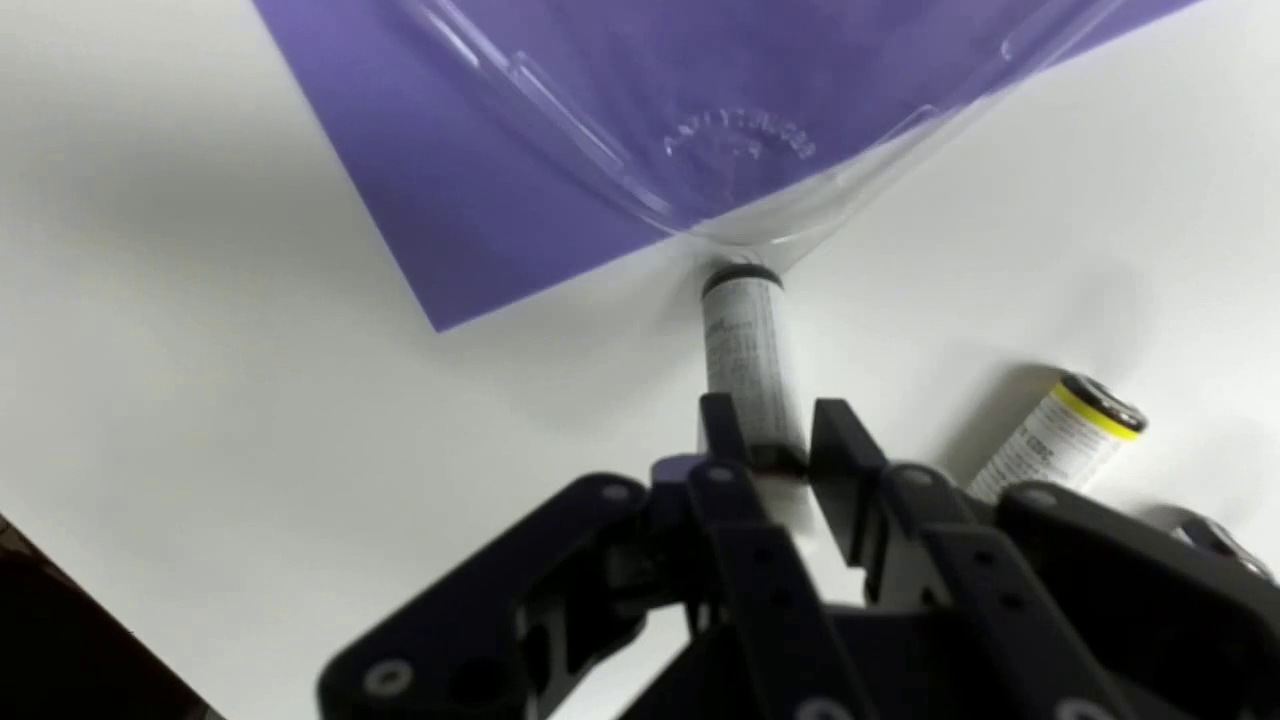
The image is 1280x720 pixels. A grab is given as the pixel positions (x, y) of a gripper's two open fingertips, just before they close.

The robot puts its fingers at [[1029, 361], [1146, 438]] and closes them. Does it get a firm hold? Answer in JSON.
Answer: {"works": true}

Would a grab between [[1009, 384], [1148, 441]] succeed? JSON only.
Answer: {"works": true}

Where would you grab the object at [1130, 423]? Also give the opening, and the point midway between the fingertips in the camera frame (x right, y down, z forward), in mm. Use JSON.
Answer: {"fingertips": [[995, 408], [1126, 466]], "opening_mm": 41, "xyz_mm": [121, 21, 214]}

